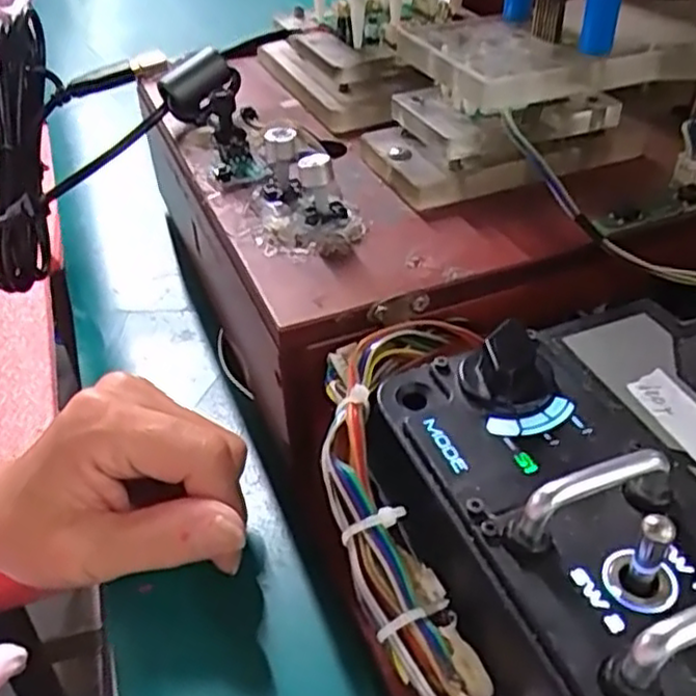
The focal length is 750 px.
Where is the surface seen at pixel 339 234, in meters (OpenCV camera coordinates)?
(-0.003, -0.036, 0.238)

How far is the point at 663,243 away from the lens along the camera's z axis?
24.9 centimetres

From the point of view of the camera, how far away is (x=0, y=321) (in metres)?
0.700

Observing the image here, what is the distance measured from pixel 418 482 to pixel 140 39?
39.78 inches

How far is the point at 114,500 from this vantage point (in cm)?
22.5

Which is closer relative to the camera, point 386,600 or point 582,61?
point 386,600

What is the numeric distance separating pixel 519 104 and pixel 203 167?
12.0 centimetres

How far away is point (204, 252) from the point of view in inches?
12.47

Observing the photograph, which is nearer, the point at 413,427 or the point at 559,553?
the point at 559,553

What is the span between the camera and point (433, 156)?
256mm

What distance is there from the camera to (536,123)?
0.867 feet

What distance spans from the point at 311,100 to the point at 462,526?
0.226 m

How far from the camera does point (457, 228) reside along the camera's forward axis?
0.243 meters

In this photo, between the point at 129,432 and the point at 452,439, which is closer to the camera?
the point at 452,439

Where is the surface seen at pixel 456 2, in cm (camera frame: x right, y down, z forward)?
(4.8, -15.3, 33.0)

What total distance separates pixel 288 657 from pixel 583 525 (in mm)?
102

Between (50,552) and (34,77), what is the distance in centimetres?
29.5

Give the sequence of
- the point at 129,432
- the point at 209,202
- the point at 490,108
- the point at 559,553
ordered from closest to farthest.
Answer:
1. the point at 559,553
2. the point at 129,432
3. the point at 490,108
4. the point at 209,202

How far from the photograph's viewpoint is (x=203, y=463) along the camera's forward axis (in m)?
0.213

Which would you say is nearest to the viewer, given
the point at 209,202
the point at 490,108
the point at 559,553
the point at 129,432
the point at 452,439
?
the point at 559,553

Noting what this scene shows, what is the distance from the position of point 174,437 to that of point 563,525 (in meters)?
0.112

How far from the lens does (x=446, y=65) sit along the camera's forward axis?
0.247 metres

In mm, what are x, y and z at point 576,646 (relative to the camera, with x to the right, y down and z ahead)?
(41, 53, 136)
